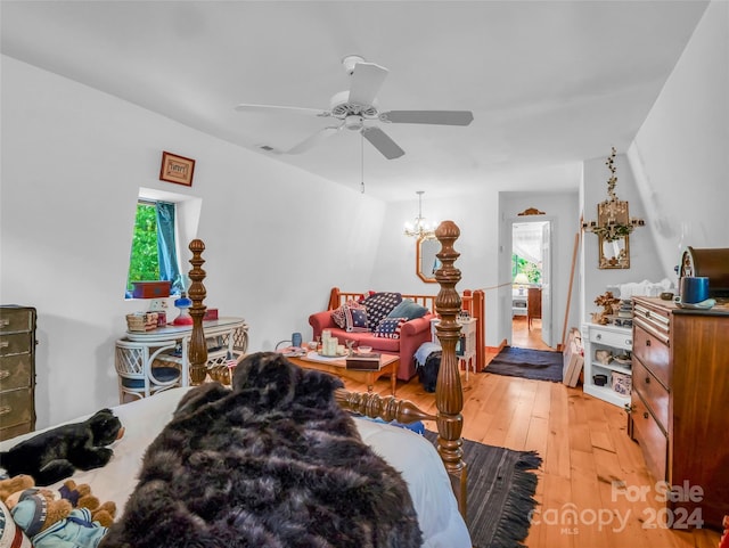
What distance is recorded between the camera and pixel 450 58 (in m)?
2.07

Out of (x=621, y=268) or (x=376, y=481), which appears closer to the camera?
(x=376, y=481)

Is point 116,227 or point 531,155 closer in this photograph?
point 116,227

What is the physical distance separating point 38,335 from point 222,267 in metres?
1.56

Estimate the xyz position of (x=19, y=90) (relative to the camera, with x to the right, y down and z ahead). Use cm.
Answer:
(-204, -108, 217)

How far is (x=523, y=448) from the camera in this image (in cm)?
266

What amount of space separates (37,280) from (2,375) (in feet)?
2.04

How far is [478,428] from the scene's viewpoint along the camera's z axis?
117 inches

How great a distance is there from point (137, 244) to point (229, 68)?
1957 mm

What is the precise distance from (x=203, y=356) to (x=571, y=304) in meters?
5.32

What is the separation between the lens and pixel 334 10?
1.70 meters

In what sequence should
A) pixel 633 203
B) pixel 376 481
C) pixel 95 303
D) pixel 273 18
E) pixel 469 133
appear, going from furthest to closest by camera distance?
pixel 633 203 > pixel 469 133 > pixel 95 303 > pixel 273 18 > pixel 376 481

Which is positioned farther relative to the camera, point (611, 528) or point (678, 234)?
point (678, 234)

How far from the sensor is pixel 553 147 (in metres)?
3.59

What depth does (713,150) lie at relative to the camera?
6.58 feet

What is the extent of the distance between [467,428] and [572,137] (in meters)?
2.71

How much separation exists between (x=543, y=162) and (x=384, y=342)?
2.68 metres

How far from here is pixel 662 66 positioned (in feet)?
7.00

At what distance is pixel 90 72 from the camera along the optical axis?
225 centimetres

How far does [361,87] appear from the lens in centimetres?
182

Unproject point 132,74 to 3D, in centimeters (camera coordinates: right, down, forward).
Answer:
(-142, -122, 225)

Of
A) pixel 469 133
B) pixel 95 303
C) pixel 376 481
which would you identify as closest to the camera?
pixel 376 481

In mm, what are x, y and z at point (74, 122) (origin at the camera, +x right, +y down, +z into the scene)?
(-1906, -996, 2418)
